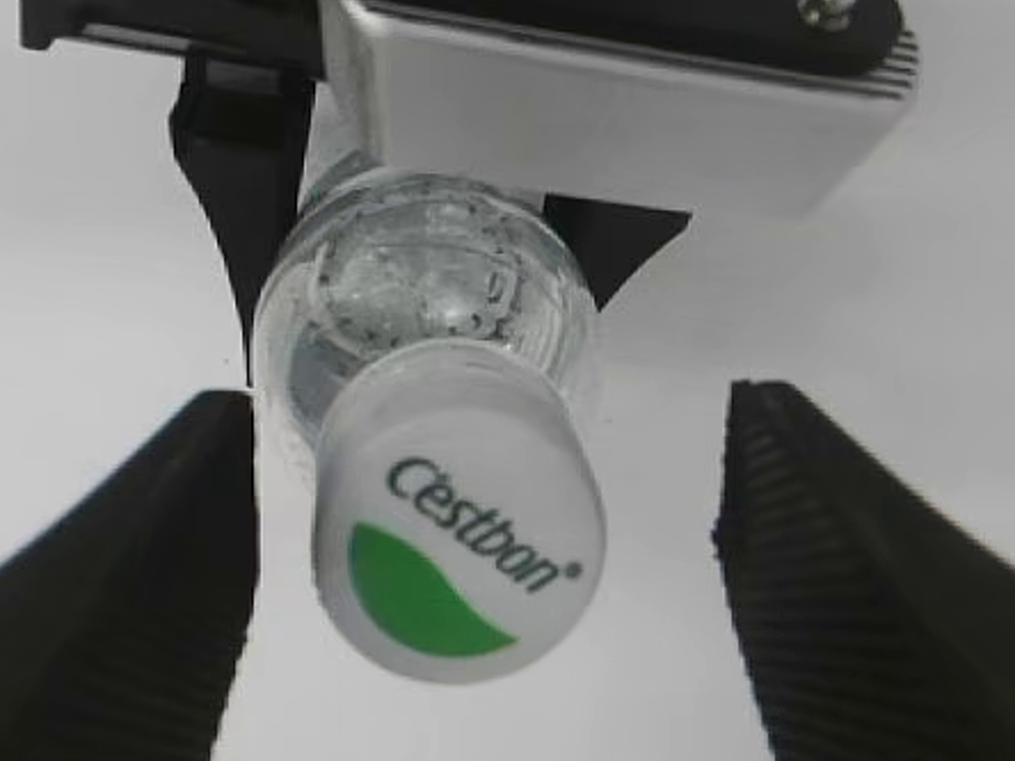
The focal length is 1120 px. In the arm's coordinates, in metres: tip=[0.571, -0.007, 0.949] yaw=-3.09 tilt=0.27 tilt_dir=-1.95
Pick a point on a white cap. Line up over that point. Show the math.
White cap: at (456, 540)
Spot straight below the gripper: (498, 468)
Gap right in the image ≈ -0.005 m
Gap up in the image ≈ -0.004 m
Image right, in the arm's axes = (cos(yaw), sin(yaw)) = (cos(-3.09), sin(-3.09)) = (-0.999, -0.052)
Image up, in the arm's axes = (-sin(yaw), cos(yaw)) = (0.052, -0.999)
Move = gap right × image right + gap up × image up = -0.005 × (-0.999, -0.052) + (-0.004) × (0.052, -0.999) = (0.005, 0.004) m
Goal = tip + move = (0.571, -0.007) + (0.005, 0.004) = (0.576, -0.003) m
Distance to move = √(0.005² + 0.004²) = 0.006 m
Already lined up (within 0.02 m)? 0.006 < 0.02, so yes
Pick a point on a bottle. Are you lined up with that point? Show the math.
Bottle: at (421, 291)
Spot straight below the gripper: (498, 468)
Gap right in the image ≈ -0.005 m
Gap up in the image ≈ 0.007 m
Image right, in the arm's axes = (cos(yaw), sin(yaw)) = (cos(-3.09), sin(-3.09)) = (-0.999, -0.052)
Image up, in the arm's axes = (-sin(yaw), cos(yaw)) = (0.052, -0.999)
Move = gap right × image right + gap up × image up = -0.005 × (-0.999, -0.052) + 0.007 × (0.052, -0.999) = (0.005, -0.007) m
Goal = tip + move = (0.571, -0.007) + (0.005, -0.007) = (0.576, -0.014) m
Distance to move = √(0.005² + (-0.007)²) = 0.009 m
Lined up (within 0.02 m)? 0.009 < 0.02, so yes
